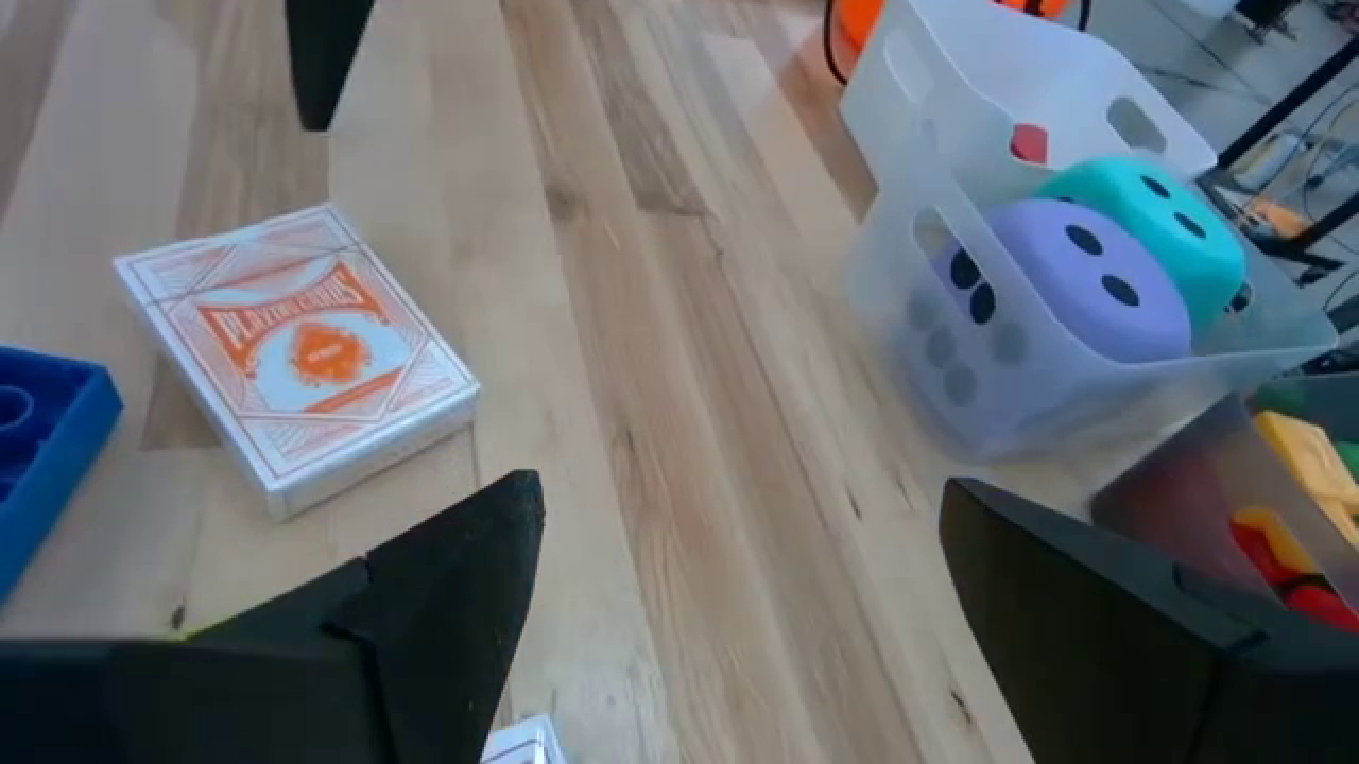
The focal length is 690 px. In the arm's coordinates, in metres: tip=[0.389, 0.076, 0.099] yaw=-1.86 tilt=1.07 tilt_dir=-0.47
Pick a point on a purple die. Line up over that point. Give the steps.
Purple die: pixel (1111, 296)
Where the gripper would land: (590, 694)
Error right in the image ≈ 0.170 m
Error up in the image ≈ 0.136 m
Image right, in the arm's axes = (cos(yaw), sin(yaw)) = (cos(-1.86), sin(-1.86)) = (-0.285, -0.958)
Image up, in the arm's axes = (-sin(yaw), cos(yaw)) = (0.958, -0.285)
Move = error right * image right + error up * image up = 0.170 * (-0.285, -0.958) + 0.136 * (0.958, -0.285) = (0.082, -0.202) m
Goal = tip + move = (0.389, 0.076) + (0.082, -0.202) = (0.471, -0.126) m
Length of the move = sqrt(0.082^2 + (-0.202)^2) = 0.218 m
Lined up already (within 0.02 m)? 0.218 >= 0.02, so no
